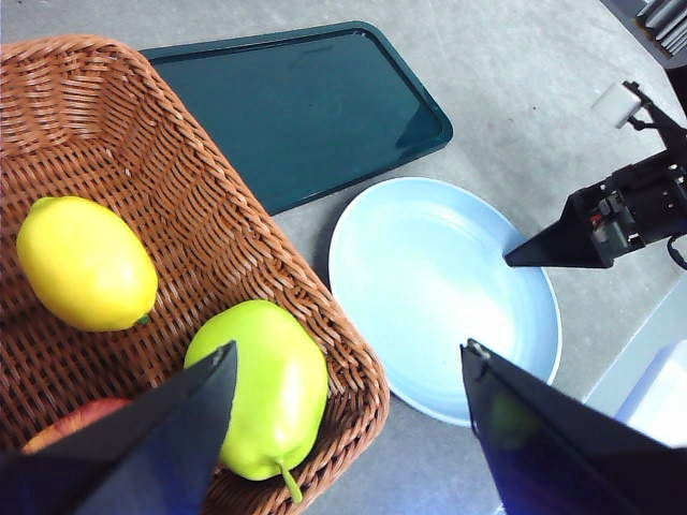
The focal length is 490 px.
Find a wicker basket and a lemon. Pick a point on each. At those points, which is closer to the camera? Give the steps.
Wicker basket: pixel (205, 205), depth ≈ 29.8 cm
Lemon: pixel (87, 263), depth ≈ 23.4 cm
Compare the depths: 23.4 < 29.8
Closer to the camera: lemon
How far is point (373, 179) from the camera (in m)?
0.424
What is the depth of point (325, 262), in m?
0.363
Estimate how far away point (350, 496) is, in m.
0.294
